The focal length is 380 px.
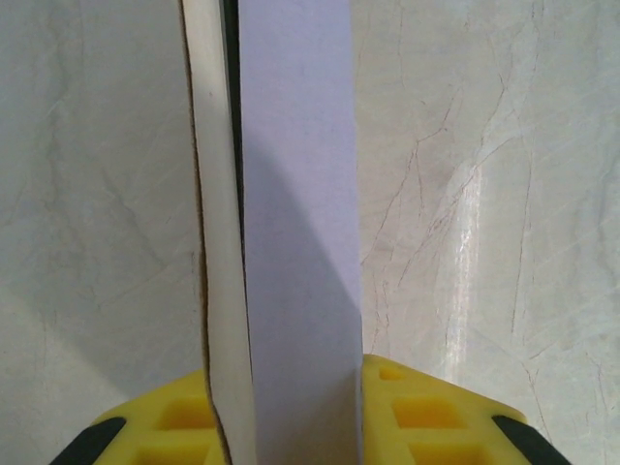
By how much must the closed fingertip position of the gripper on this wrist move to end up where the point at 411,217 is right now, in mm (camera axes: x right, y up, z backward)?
(60, 44, -125)

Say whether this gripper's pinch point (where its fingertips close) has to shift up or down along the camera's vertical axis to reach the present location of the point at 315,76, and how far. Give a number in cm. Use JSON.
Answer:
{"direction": "up", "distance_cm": 6.8}

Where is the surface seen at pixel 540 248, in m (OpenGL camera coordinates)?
(0.137, -0.009, -0.220)

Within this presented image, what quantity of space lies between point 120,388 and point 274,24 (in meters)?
0.20

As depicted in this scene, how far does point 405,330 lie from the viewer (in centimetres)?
21.3

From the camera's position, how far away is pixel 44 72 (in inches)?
8.37

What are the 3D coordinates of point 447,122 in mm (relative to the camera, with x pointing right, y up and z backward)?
(83, 65, -222)

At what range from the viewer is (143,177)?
212mm

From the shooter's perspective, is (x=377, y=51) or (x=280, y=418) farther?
(x=377, y=51)

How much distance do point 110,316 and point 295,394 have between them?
16.8cm

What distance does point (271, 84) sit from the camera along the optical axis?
7.7 cm

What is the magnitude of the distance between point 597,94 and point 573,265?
10.5 centimetres

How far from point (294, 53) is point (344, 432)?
0.254 ft

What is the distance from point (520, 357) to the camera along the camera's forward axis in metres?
0.22

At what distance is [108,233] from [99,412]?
0.317 feet

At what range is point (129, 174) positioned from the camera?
0.21 m

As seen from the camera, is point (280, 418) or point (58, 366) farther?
point (58, 366)

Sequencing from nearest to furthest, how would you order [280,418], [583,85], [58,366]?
1. [280,418]
2. [58,366]
3. [583,85]

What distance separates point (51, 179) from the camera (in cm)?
20.9

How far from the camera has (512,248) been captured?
219mm

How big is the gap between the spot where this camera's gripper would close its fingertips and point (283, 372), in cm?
2.0

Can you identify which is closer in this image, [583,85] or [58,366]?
[58,366]

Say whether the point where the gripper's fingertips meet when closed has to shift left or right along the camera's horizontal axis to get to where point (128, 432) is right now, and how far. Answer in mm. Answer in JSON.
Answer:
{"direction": "left", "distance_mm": 29}

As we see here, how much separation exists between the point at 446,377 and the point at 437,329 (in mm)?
27

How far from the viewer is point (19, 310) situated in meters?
0.20

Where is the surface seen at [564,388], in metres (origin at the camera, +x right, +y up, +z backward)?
(0.149, -0.089, -0.216)

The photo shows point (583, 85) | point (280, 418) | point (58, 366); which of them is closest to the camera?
point (280, 418)
